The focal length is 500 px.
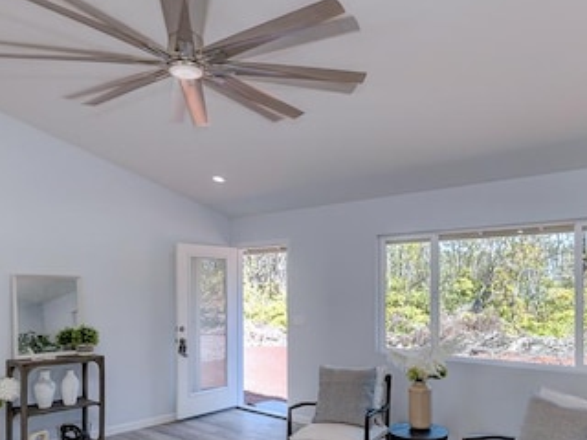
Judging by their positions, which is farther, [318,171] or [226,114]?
[318,171]

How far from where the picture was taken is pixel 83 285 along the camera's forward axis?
16.8 feet

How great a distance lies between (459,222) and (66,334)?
389cm

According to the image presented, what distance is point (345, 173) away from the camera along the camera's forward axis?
4.71 meters

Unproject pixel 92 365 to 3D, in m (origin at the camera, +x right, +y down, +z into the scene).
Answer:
(-2.07, 1.54, 5.09)

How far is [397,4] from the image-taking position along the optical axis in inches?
101

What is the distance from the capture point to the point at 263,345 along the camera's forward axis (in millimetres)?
8850

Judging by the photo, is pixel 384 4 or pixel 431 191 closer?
pixel 384 4

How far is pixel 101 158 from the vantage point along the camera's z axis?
541cm

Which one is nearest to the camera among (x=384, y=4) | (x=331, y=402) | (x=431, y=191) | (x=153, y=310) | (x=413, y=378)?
(x=384, y=4)

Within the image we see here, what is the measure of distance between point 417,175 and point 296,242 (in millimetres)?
1819

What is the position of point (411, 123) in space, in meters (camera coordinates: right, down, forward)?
(0.86, -0.67, 3.66)

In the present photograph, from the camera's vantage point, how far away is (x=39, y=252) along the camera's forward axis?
4.88m

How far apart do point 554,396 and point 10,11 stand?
13.5 ft

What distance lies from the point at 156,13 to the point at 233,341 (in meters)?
4.24

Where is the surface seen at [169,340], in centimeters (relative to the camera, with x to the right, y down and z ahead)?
(-143, 143, 572)

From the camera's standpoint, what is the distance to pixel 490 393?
4051 mm

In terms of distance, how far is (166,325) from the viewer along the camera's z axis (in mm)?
5705

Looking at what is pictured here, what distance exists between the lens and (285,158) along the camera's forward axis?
15.2 ft

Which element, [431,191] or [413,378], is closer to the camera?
[413,378]

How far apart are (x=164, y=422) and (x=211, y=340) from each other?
1101 mm

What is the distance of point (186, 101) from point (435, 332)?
3263 millimetres

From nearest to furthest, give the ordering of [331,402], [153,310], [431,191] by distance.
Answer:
[331,402] < [431,191] < [153,310]
